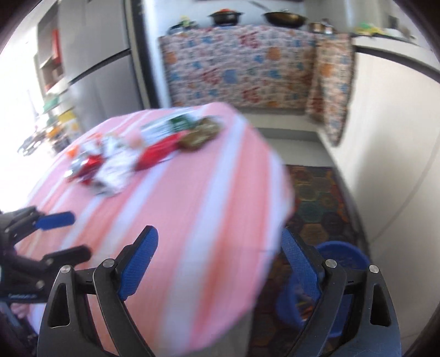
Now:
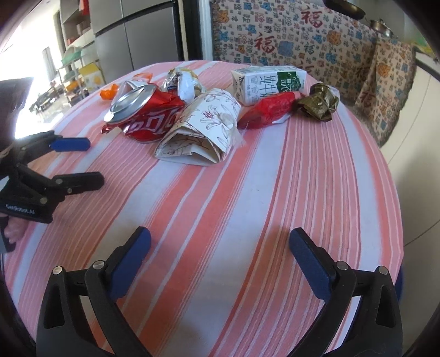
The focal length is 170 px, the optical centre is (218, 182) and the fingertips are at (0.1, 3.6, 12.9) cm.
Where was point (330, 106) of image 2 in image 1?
[209, 134]
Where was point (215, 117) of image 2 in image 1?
[114, 168]
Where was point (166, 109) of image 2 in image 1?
[97, 165]
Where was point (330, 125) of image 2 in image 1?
[205, 150]
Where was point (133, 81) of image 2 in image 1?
[84, 145]
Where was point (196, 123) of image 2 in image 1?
[102, 174]
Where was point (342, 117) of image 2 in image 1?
[227, 138]
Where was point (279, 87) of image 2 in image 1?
[173, 131]
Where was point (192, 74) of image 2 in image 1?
[117, 136]
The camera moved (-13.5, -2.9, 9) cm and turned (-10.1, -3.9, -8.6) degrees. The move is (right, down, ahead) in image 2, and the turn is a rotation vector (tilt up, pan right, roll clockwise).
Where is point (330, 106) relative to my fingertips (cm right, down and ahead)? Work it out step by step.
In image 1: (209, 134)
Lens distortion: too large to triangulate
Depth by eye ≈ 18.0 cm
Right of the camera ≈ 15.7 cm
Down from the camera ≈ -10.6 cm
Offset = (right, down, depth) − fingertips = (15.7, -10.6, 18.0) − (0.1, 3.6, 12.9) = (15.6, -14.2, 5.1) cm
Would the fingertips close on that exact spot? no
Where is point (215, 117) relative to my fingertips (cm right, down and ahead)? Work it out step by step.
In image 1: (114, 168)
Lens distortion: too large to triangulate
Depth by eye ≈ 13.2 cm
Right of the camera ≈ -0.2 cm
Down from the camera ≈ -5.4 cm
Offset = (right, down, depth) − fingertips = (-0.2, -5.4, 13.2) − (0.1, 3.6, 12.9) = (-0.3, -9.0, 0.3) cm
Would the fingertips close on that exact spot? no
